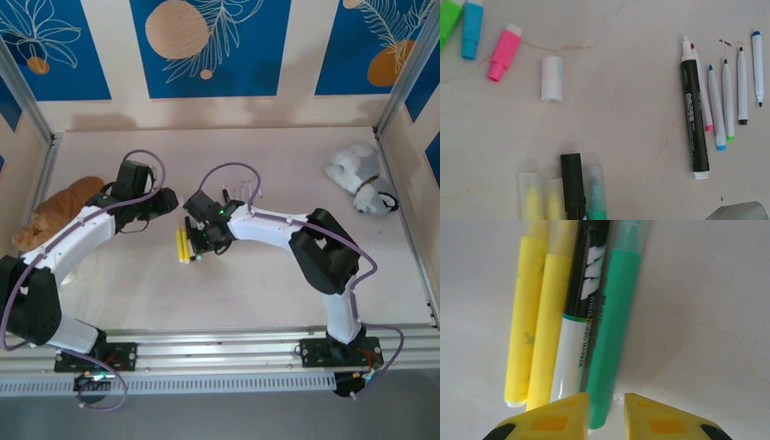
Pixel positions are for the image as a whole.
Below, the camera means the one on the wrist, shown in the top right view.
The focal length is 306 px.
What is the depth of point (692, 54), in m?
0.299
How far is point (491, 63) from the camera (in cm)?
20.6
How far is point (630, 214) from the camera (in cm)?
25.6
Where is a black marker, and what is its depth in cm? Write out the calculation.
Location: (694, 118)
Endpoints: (686, 36), (702, 178)
Apparent span = √((702 − 686)² + (178 − 36)²) = 143 px
Physical span ≈ 14.1 cm
Distance from the camera = focal length × physical span ÷ apparent span = 306 × 14.1 ÷ 143 = 30.2 cm
